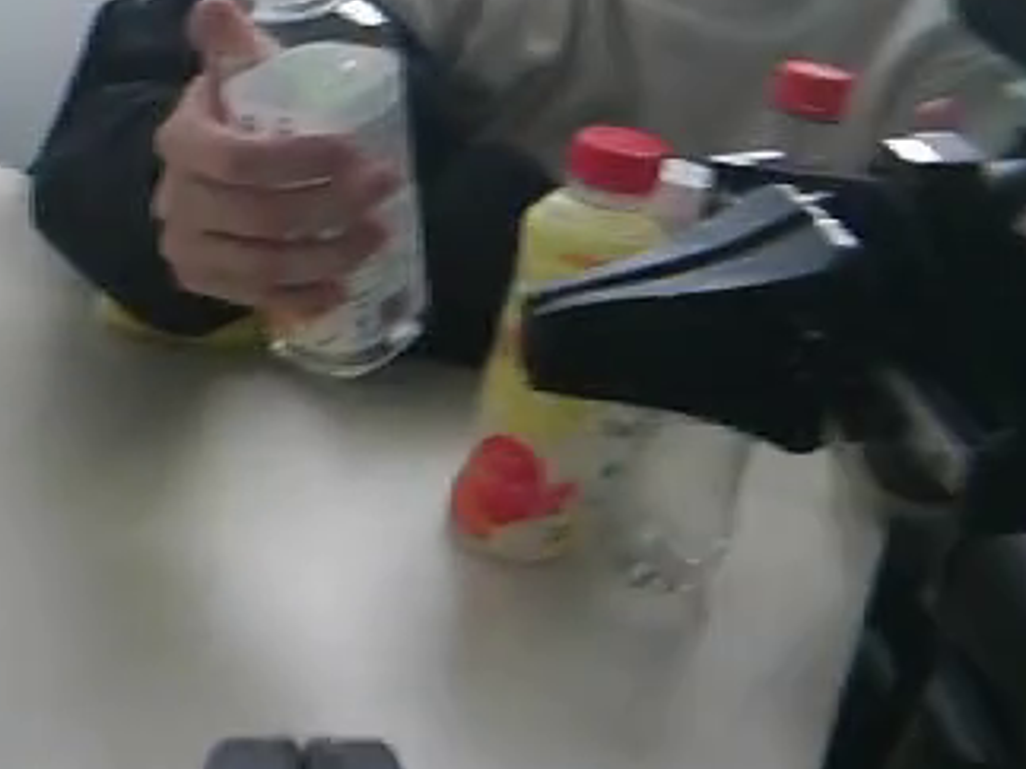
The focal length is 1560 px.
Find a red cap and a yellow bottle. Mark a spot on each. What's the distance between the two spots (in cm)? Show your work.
Red cap: pixel (617, 160), depth: about 64.5 cm
Yellow bottle: pixel (535, 462), depth: about 68.3 cm
Gap across the image: about 12.8 cm
Depth gap = 68.3 - 64.5 = 3.8 cm
Total distance = sqrt(gap across the image^2 + depth gap^2) = sqrt(12.8^2 + 3.8^2) = 13.4 cm
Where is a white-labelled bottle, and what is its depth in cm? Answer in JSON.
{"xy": [338, 77], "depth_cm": 50.5}
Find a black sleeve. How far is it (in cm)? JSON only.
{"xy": [96, 160], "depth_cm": 73.5}
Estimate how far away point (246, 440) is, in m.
0.785
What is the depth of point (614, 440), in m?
0.673
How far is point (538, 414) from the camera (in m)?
0.672
